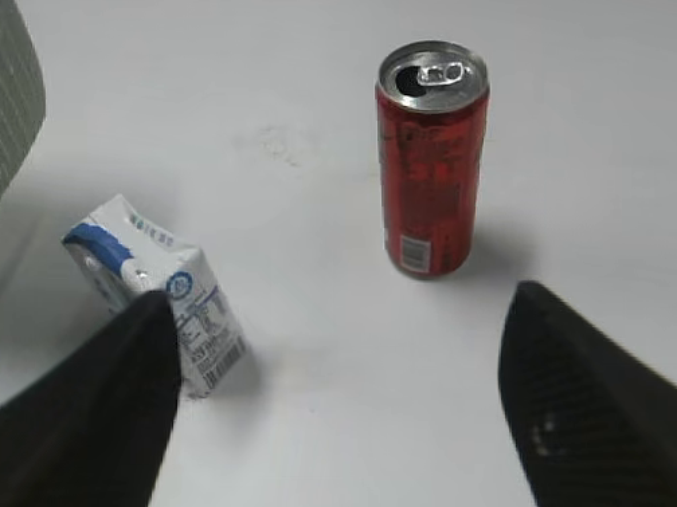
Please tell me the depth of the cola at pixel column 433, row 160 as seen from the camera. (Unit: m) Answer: ~0.325m
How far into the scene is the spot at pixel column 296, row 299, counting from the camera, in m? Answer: ~0.415m
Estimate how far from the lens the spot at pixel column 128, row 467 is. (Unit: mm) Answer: ~97mm
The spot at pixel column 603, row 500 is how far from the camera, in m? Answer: ~0.086m
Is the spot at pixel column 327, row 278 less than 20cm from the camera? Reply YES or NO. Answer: NO
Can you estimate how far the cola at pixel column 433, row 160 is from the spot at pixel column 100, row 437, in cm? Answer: ~26.1cm
